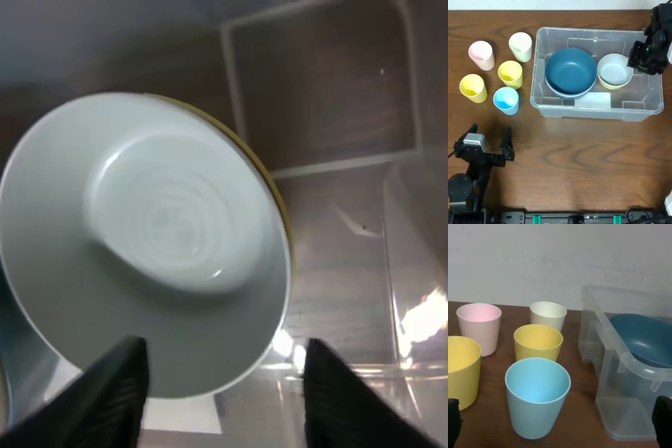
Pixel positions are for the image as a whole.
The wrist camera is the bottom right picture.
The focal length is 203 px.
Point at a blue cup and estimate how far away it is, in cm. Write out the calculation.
Pixel: (537, 395)
Edges: (534, 358), (546, 435)
Size in pixels = sqrt((546 - 534)^2 + (435 - 358)^2) = 78 px
Real size ≈ 10.0 cm
Depth = focal length * real size / size in pixels = 203 * 10.0 / 78 = 26.0 cm
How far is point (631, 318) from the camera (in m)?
0.408
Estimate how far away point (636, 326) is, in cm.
41.5
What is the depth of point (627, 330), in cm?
41.5
